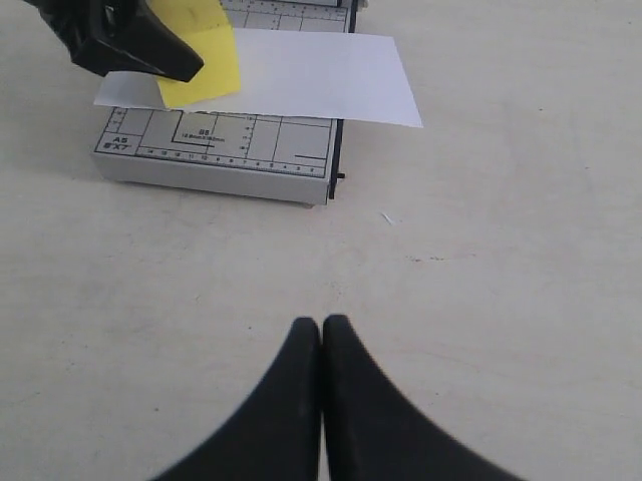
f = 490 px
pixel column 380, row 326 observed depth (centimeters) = 34.1
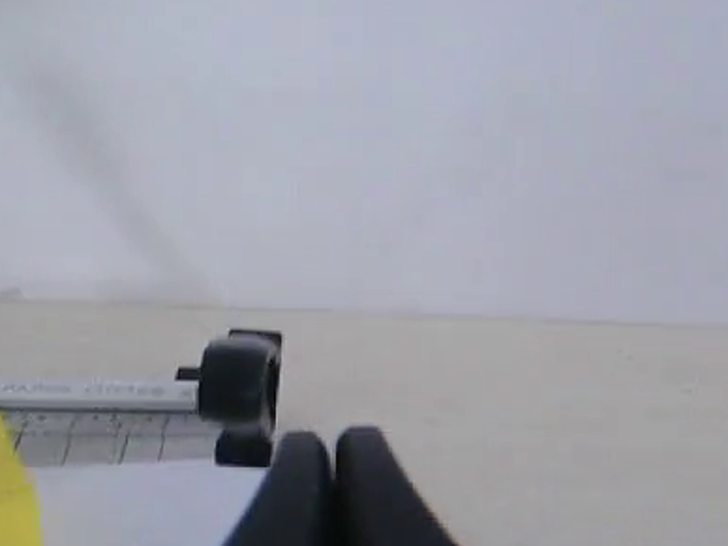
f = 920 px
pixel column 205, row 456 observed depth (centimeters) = 50.2
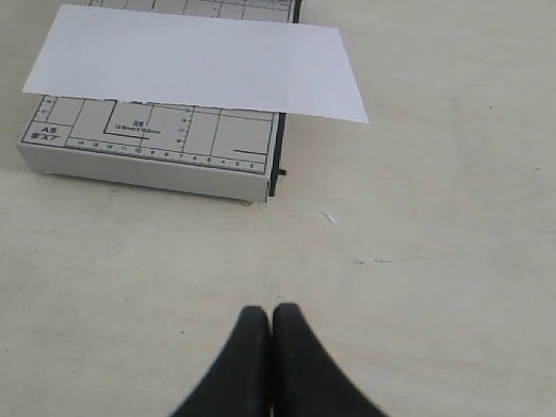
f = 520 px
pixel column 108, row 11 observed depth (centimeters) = 44.9
